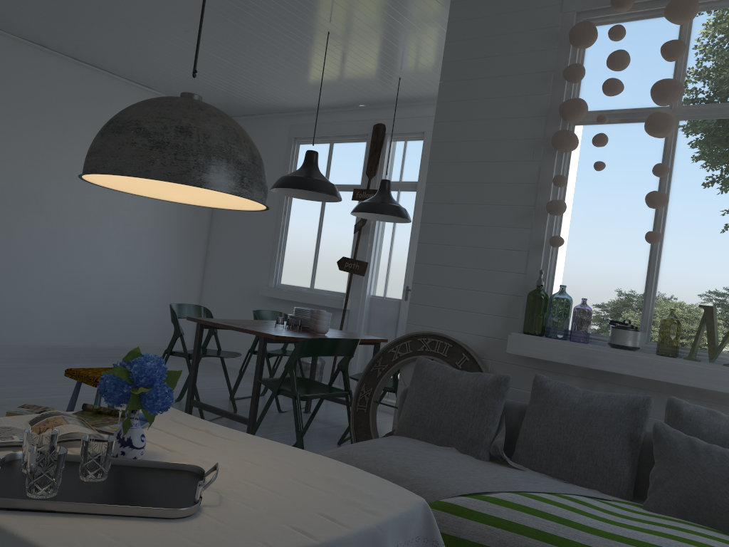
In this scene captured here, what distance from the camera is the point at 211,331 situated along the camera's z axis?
628 centimetres

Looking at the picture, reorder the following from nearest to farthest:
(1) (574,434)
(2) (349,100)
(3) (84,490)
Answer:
(3) (84,490), (1) (574,434), (2) (349,100)

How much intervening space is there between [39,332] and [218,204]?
21.1 ft

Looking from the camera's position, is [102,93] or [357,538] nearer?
[357,538]

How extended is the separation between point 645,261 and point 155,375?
2.94 meters

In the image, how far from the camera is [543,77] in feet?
13.6

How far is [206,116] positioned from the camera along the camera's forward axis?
1898 mm

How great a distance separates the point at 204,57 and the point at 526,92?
4.18 metres

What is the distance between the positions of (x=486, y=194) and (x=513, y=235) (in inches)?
14.0

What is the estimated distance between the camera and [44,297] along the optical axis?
7.73 meters

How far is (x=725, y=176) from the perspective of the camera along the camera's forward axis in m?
3.52

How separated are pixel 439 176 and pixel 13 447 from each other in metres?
3.29

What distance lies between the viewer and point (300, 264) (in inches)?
336

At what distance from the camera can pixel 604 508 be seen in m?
2.83

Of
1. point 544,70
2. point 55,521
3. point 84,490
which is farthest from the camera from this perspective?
point 544,70

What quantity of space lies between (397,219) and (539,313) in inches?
73.5

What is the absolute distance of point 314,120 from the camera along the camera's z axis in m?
8.54

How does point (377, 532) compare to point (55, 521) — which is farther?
point (377, 532)

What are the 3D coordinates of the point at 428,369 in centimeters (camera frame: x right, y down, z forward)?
(39, 51, 384)

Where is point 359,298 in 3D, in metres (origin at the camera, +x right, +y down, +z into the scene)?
(-0.06, 0.16, 7.80)

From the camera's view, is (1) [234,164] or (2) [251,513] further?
(1) [234,164]

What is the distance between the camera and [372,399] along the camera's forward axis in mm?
4542

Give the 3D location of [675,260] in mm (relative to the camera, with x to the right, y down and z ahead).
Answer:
(1795, -142, 3638)
